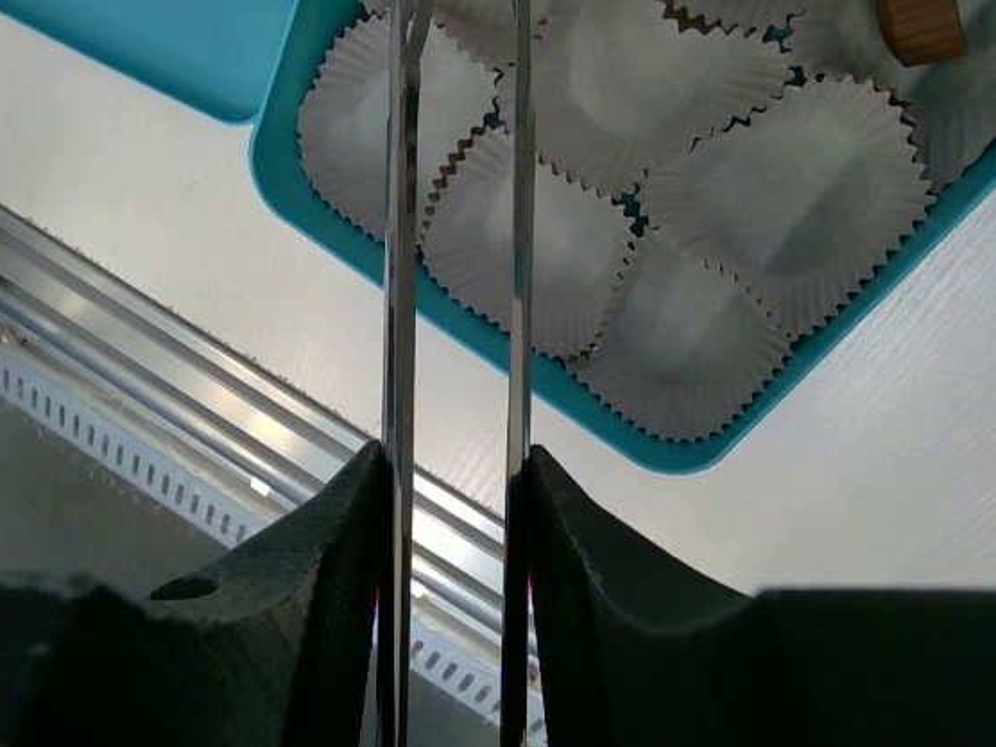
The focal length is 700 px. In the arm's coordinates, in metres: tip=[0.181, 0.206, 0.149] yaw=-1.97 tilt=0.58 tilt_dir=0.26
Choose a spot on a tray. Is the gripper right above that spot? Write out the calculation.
Tray: pixel (185, 17)
Spot straight below the gripper: (578, 300)
Error right in the picture ≈ -0.174 m
Error up in the picture ≈ 0.091 m
Picture right, in the arm's axes = (cos(yaw), sin(yaw)) = (cos(-1.97), sin(-1.97)) = (-0.389, -0.921)
Picture up, in the arm's axes = (-sin(yaw), cos(yaw)) = (0.921, -0.389)
Move = error right × picture right + error up × picture up = -0.174 × (-0.389, -0.921) + 0.091 × (0.921, -0.389) = (0.151, 0.125) m
Target = tip + move = (0.181, 0.206) + (0.151, 0.125) = (0.332, 0.331) m
Distance to move = √(0.151² + 0.125²) = 0.196 m
Lined up (within 0.02 m)? 0.196 ≥ 0.02, so no
